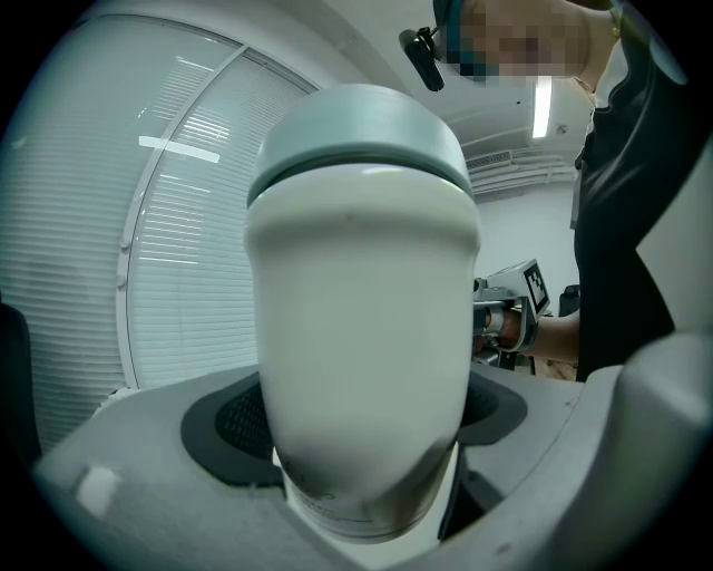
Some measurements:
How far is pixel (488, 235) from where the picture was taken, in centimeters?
about 228.9 cm
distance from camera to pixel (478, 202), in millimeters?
about 2390 mm
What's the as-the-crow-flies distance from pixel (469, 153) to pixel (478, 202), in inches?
about 33.3 in
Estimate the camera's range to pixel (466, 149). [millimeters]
about 1991 mm
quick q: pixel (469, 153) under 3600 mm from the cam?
yes
